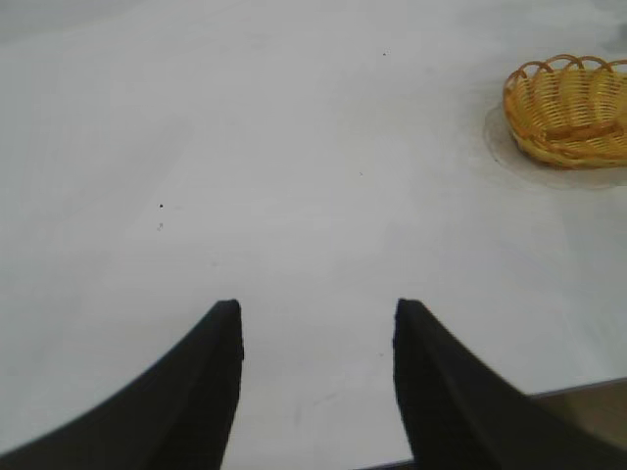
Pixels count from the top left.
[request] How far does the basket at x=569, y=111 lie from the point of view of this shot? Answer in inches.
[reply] 17.1 inches
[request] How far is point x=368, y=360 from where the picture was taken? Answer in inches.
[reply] 13.1 inches
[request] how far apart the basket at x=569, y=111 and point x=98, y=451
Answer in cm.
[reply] 45.8 centimetres
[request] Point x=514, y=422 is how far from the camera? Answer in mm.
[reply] 73 millimetres
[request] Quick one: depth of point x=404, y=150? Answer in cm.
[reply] 43.8 centimetres
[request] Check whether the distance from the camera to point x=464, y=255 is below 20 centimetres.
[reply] no
